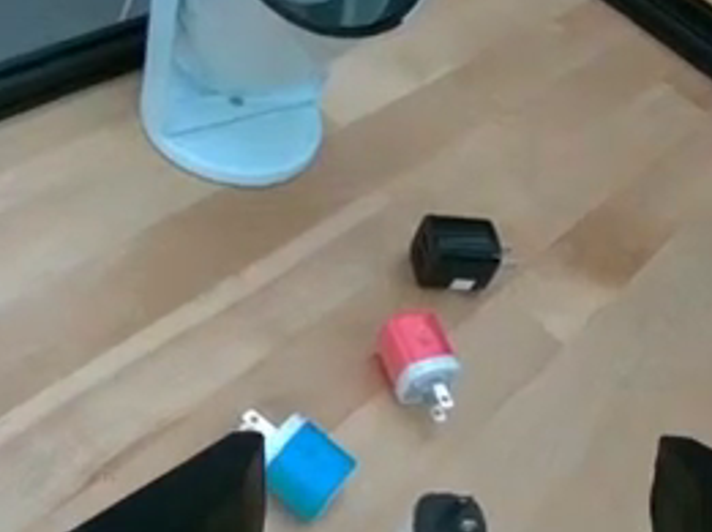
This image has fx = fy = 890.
(1) Determine the physical width of the red charger.
Solution: Roughly 0.032 meters
(2) Now determine: the red charger or the blue plug, which is farther from the camera?
Solution: The red charger
(3) Length of the red charger?
Solution: Roughly 0.055 meters
